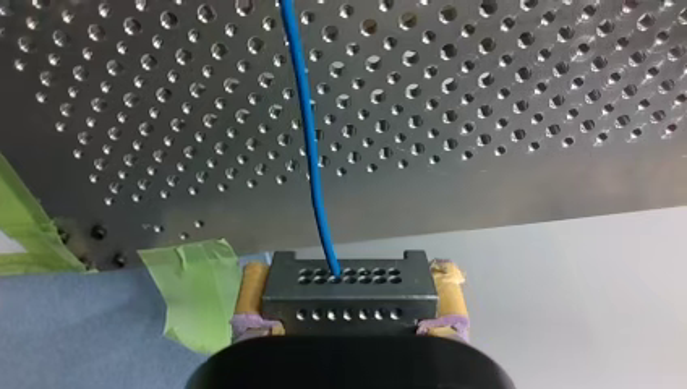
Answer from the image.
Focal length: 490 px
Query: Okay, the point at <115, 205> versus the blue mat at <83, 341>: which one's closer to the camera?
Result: The point at <115, 205>.
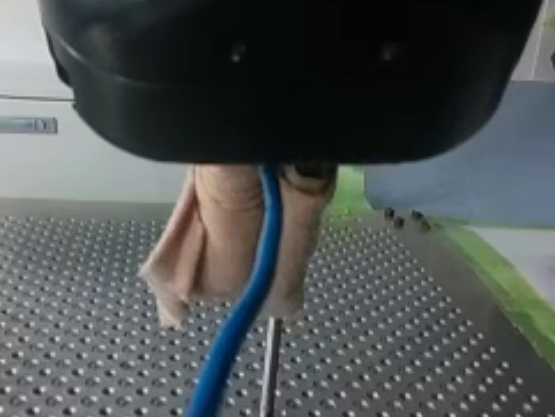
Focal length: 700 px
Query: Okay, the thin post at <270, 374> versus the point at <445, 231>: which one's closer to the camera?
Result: The thin post at <270, 374>.
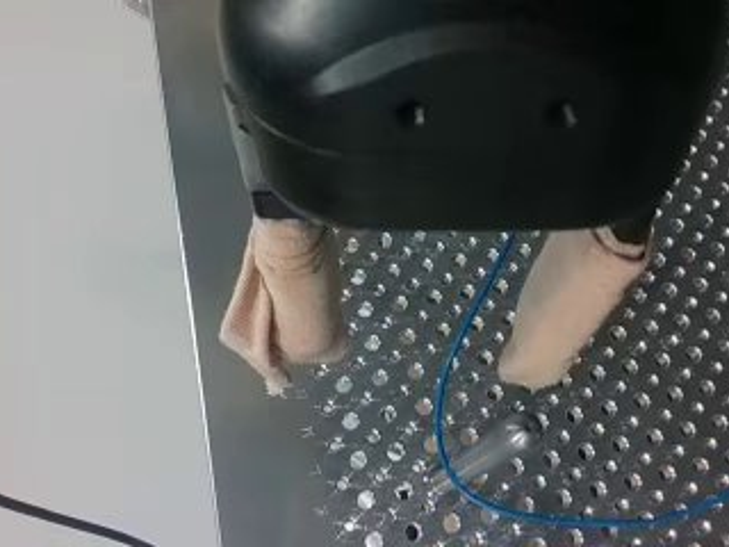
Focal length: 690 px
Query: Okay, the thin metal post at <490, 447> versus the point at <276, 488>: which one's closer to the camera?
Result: The thin metal post at <490, 447>.
